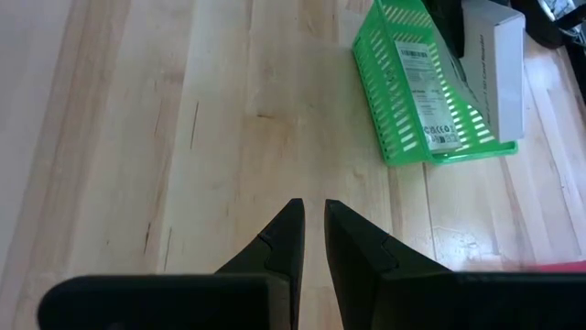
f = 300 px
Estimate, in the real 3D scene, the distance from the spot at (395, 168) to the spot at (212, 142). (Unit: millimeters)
161
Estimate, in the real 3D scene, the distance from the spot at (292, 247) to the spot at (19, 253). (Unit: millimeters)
163
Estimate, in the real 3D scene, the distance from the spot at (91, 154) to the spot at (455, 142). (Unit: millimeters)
289
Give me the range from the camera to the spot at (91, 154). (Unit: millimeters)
175
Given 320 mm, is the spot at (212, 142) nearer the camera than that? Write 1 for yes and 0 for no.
1
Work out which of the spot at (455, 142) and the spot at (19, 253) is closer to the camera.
spot at (19, 253)
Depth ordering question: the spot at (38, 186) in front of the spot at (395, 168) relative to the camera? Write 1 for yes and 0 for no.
1
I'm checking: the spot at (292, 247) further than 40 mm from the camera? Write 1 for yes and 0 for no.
1
